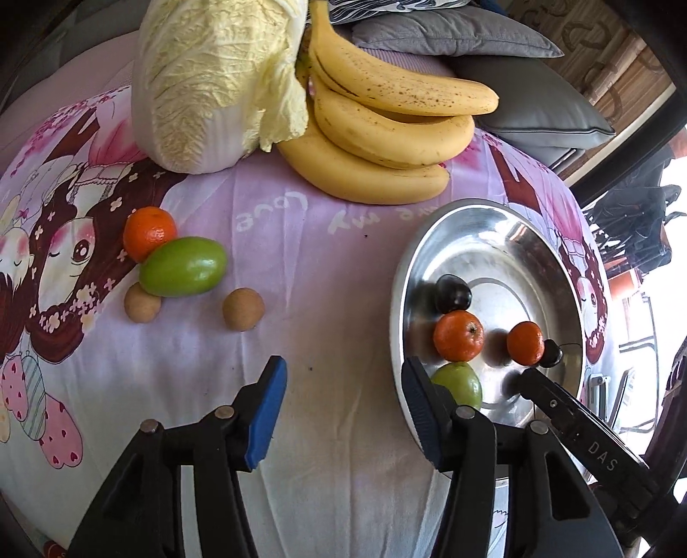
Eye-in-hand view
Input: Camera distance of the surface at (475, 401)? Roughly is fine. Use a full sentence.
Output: The distance from the camera to the surface at (475, 401) is 14 cm.
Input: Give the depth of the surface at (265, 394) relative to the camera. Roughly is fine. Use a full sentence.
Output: The camera is separated from the surface at (265, 394) by 9 cm.
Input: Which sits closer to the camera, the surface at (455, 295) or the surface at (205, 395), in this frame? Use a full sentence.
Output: The nearer to the camera, of the surface at (455, 295) and the surface at (205, 395), is the surface at (205, 395).
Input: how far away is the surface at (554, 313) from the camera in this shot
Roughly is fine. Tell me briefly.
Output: The surface at (554, 313) is at a depth of 21 cm.
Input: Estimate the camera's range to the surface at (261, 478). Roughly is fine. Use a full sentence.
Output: Looking through the camera, the surface at (261, 478) is about 13 cm away.
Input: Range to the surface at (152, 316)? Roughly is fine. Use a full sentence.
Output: The surface at (152, 316) lies at roughly 13 cm from the camera.
